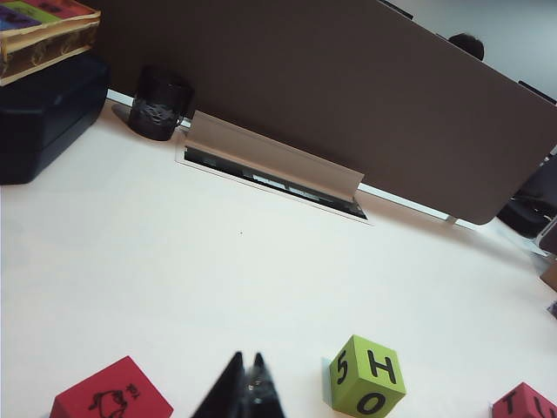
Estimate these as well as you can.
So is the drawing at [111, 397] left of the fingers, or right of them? left
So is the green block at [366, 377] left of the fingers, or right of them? right
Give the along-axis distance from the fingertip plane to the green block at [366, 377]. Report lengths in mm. 176 millimetres
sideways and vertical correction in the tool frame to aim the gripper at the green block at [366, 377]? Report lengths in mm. right by 80 millimetres / down by 225 millimetres
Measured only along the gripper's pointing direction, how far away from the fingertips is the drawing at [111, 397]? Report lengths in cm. 9.1 centimetres
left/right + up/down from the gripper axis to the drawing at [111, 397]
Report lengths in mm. left by 98 millimetres / down by 139 millimetres
